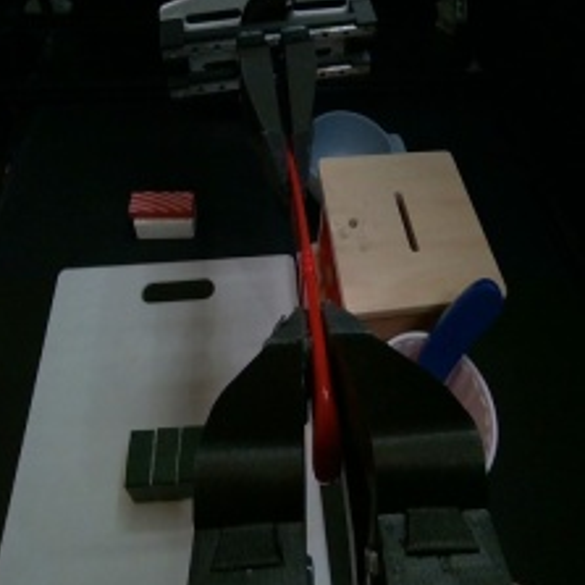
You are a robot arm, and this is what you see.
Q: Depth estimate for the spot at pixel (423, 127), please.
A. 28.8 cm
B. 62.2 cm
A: B. 62.2 cm
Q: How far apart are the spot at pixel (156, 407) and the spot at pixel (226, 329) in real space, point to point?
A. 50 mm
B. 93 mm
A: B. 93 mm
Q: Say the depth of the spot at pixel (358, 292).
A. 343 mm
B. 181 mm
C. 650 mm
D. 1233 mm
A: A. 343 mm
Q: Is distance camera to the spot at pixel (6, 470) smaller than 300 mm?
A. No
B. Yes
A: A. No
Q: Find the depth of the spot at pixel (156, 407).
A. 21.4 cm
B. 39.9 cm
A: B. 39.9 cm
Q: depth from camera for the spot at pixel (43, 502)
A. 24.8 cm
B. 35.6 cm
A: B. 35.6 cm
